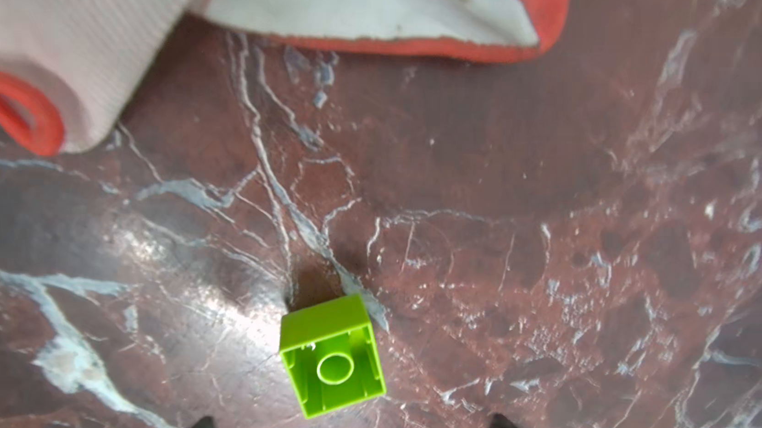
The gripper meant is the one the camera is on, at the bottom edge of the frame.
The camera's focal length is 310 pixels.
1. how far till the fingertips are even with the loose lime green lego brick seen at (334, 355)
~2.5 cm
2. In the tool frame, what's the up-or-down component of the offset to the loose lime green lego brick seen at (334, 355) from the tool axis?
up: 0.3 cm
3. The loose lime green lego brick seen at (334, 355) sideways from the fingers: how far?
left: 0.7 cm
